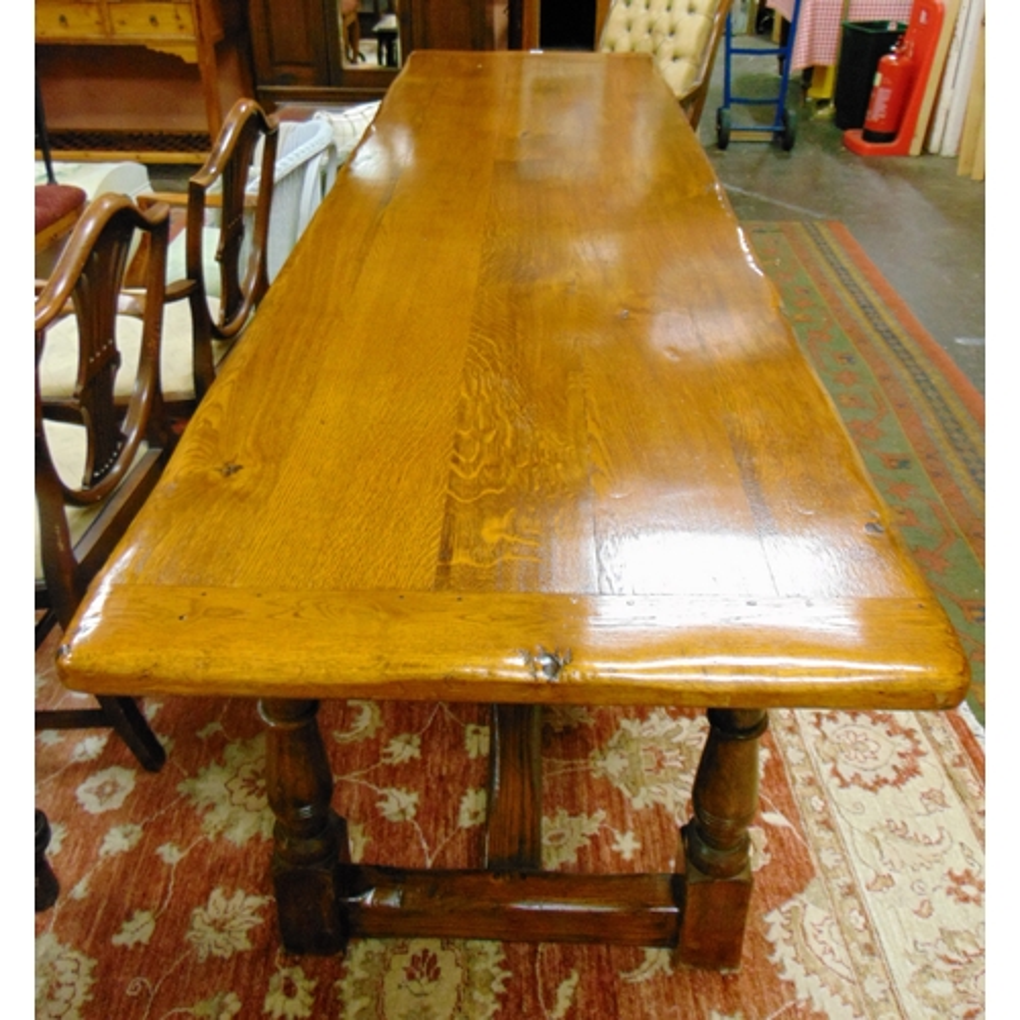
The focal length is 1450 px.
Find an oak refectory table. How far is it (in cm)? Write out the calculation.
Pixel: (517, 500)
Edges: (508, 933), (533, 60)
Apparent size = √((533 − 508)² + (933 − 60)²) = 873 px
Physical size ≈ 151.3 cm
Distance from the camera = focal length × physical size / apparent size = 1450 × 151.3 / 873 = 251.3 cm
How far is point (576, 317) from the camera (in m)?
2.88
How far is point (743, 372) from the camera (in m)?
2.66
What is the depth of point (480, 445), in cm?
247.9
